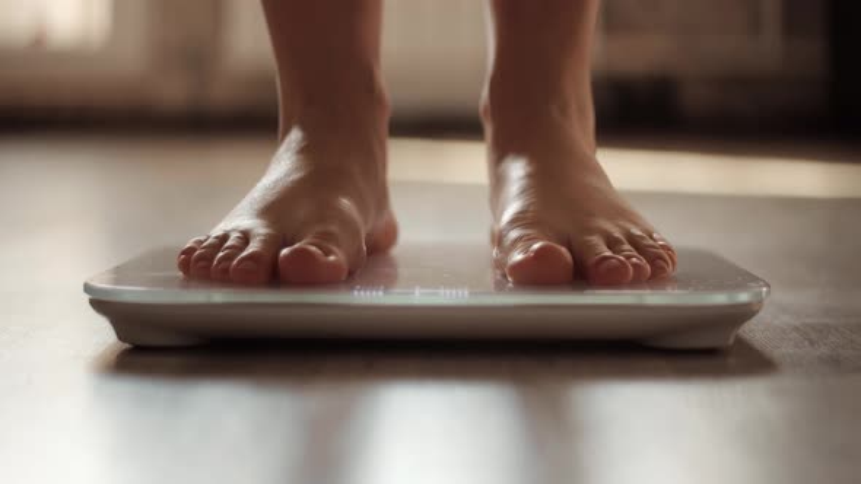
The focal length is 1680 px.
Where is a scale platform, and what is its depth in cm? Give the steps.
Position in the image: (429, 301)
Edges: (91, 301), (762, 301)
Size in pixels = 762 - 91 = 671 px
True size ~ 29.5 cm
Distance from the camera = focal length * true size / size in pixels = 1680 * 29.5 / 671 = 73.9 cm
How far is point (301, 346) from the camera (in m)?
0.767
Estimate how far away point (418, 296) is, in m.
0.733
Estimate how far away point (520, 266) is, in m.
0.759
